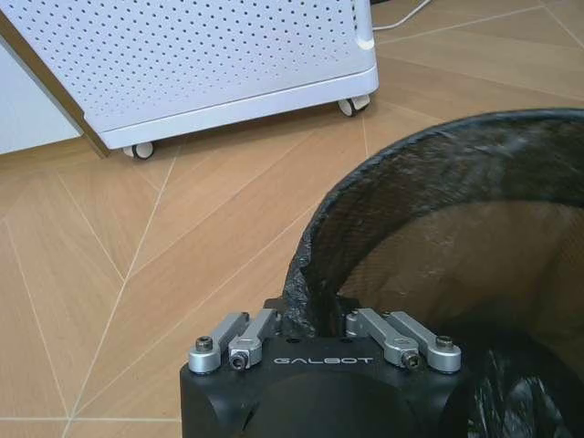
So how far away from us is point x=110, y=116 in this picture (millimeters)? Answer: 747 millimeters
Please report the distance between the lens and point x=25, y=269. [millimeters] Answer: 662 millimeters
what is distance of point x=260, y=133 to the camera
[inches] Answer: 30.5 inches
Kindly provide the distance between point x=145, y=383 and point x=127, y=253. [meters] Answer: 0.247 meters
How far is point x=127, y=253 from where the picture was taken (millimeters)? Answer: 631 millimeters
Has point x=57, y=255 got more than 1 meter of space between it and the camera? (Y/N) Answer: N
